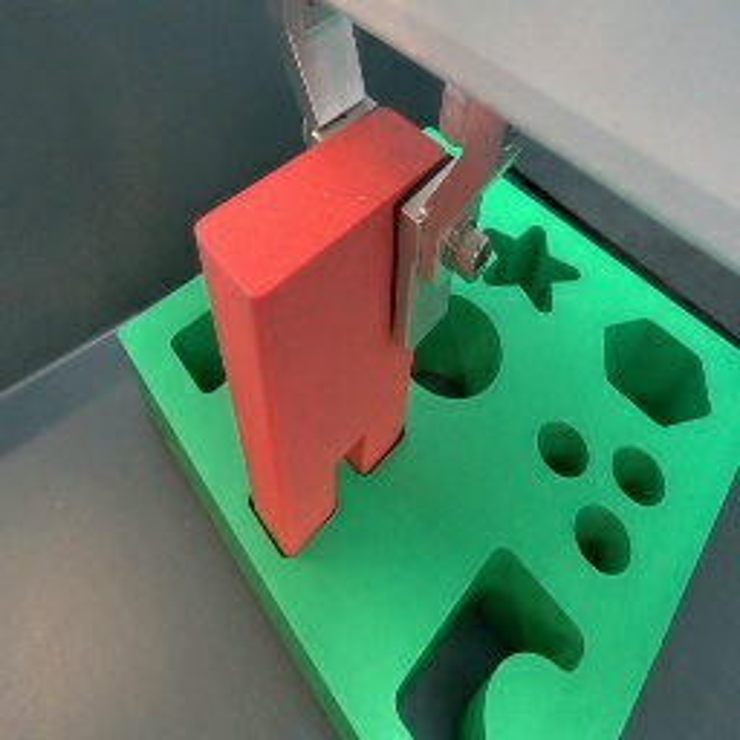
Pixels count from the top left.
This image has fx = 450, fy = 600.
Taking depth into account, what's the distance between the surface at <374, 417> and the surface at <495, 692>? Use cm. Tell me briefly.
Best guess: 7.9 centimeters.
Now find how far the surface at <44, 125> is from the surface at <484, 495>. Use cm. Tell me briefly.
About 25.5 centimeters.
Say how far the surface at <539, 59> is from the surface at <452, 238>. Use cm. Tell me briefly.
Somewhere around 4.6 centimeters.
depth of the surface at <140, 466>
Use cm. Tell me briefly.
Somewhere near 23.6 centimeters.
Tell me the distance between the camera and the surface at <495, 692>. Use cm. Answer in a sentence.
The surface at <495, 692> sits about 14.7 centimeters away.
Depth to the surface at <539, 59>, please. Use cm. Tell me briefly.
6.9 centimeters from the camera.
